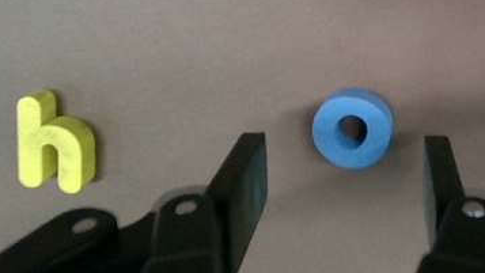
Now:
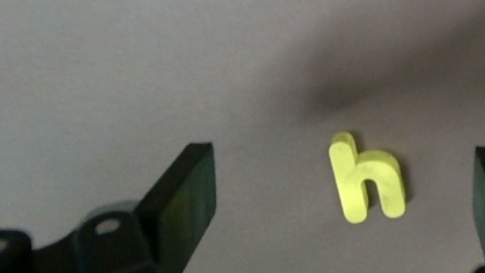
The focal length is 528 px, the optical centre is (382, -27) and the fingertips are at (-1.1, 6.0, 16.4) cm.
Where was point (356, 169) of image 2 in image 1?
[40, 131]
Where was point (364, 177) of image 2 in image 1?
[47, 141]
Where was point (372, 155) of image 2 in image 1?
[66, 122]
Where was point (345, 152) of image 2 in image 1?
[33, 110]
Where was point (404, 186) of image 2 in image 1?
[92, 163]
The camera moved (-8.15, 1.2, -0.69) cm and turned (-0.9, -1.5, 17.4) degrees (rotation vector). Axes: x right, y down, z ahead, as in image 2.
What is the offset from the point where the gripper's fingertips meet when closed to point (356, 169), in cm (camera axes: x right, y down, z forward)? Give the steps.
Same point in image 1: (40, 131)
Lens distortion: small
Corrected for the turn = (40, 131) rotated by (0.9, 1.5, -17.4) degrees = (121, 211)
Shift in x = 121 − 356 = -235 px
Pixels from centre = 121 − 382 = -261 px
Depth = (focal length × move right − pixels from centre × move ahead) ÷ shift = (528 × (-8.15) − (-261) × (-0.69)) ÷ (-235) = (-4303.2 − 180.09) ÷ (-235) = -4483.29 ÷ (-235) = 19.1 cm
Right of the camera = (x − centre x) × depth ÷ focal length = (356 − 382) × 19.1 ÷ 528 = -0.9 cm
Down from the camera = (y − centre y) × depth ÷ focal length = (169 − (-27)) × 19.1 ÷ 528 = 7.1 cm
From the fingertips = (right, down, depth) − fingertips = (-0.9, 7.1, 19.1) − (-1.1, 6.0, 16.4) = (0.2, 1.1, 2.7) cm
Would closing now pinch that exact spot? no
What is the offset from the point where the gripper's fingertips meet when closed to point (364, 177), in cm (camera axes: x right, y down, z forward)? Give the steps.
Same point in image 1: (47, 141)
Lens distortion: small
Corrected for the turn = (47, 141) rotated by (0.9, 1.5, -17.4) degrees = (130, 218)
Shift in x = 130 − 364 = -234 px
Pixels from centre = 130 − 382 = -252 px
Depth = (focal length × move right − pixels from centre × move ahead) ÷ shift = (528 × (-8.15) − (-252) × (-0.69)) ÷ (-234) = (-4303.2 − 173.88) ÷ (-234) = -4477.08 ÷ (-234) = 19.1 cm
Right of the camera = (x − centre x) × depth ÷ focal length = (364 − 382) × 19.1 ÷ 528 = -0.7 cm
Down from the camera = (y − centre y) × depth ÷ focal length = (177 − (-27)) × 19.1 ÷ 528 = 7.4 cm
From the fingertips = (right, down, depth) − fingertips = (-0.7, 7.4, 19.1) − (-1.1, 6.0, 16.4) = (0.4, 1.4, 2.7) cm
Would closing now pinch that exact spot? no
